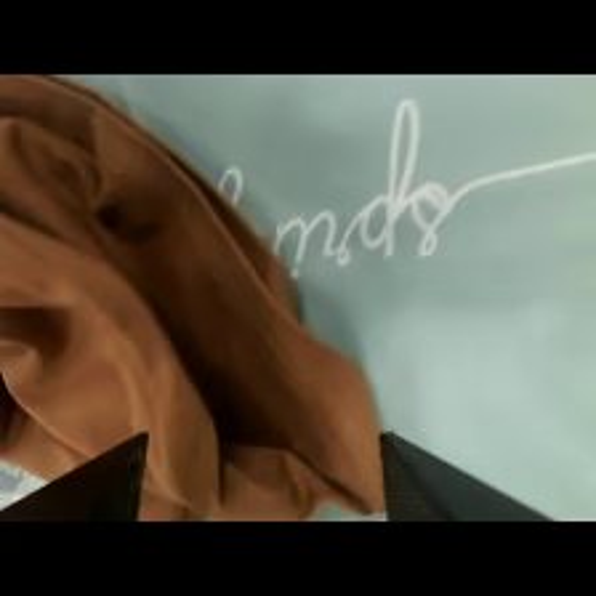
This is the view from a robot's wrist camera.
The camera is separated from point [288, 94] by 195mm.
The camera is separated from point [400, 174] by 186mm.
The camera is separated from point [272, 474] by 236mm.
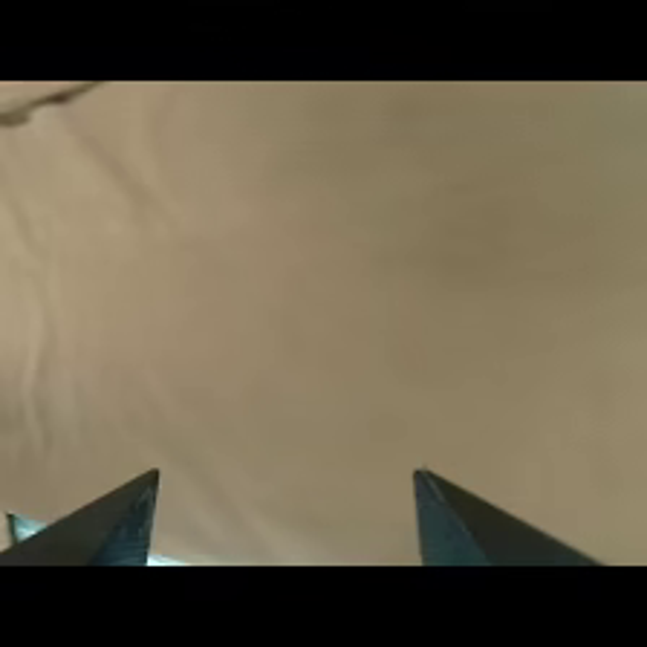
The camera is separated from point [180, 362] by 343mm.
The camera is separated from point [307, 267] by 288mm.
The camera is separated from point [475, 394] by 247mm.
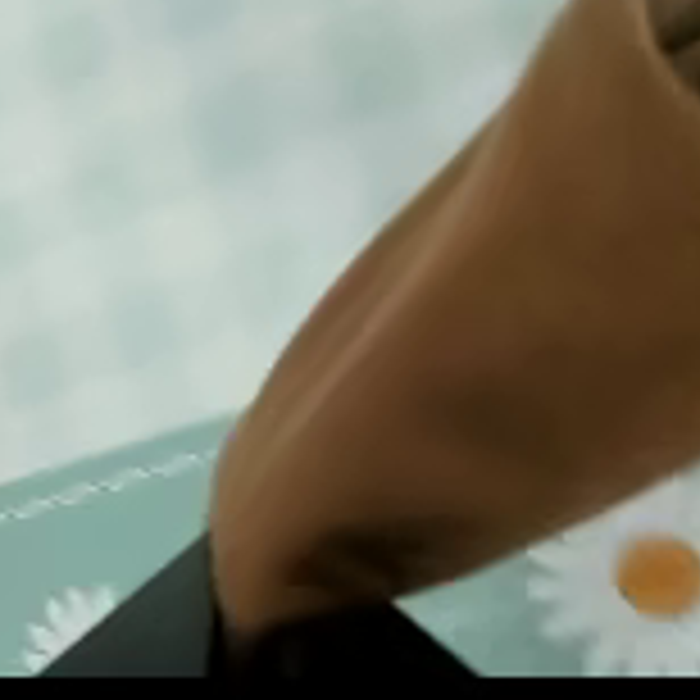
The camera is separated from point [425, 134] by 512mm.
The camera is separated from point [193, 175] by 554mm.
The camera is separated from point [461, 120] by 505mm.
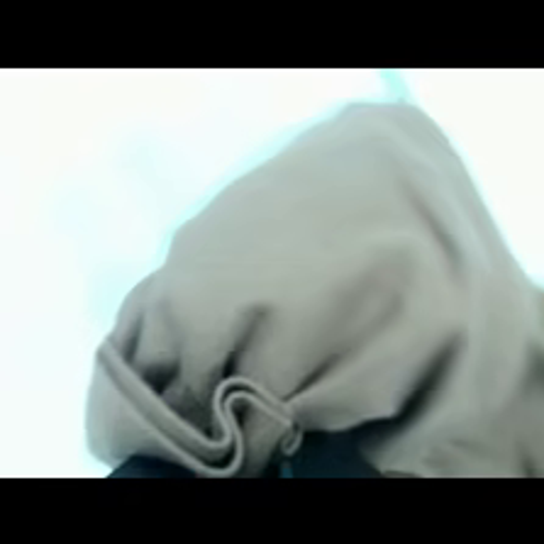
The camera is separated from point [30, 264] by 444mm.
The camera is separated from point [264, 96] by 413mm.
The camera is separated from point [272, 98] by 411mm.
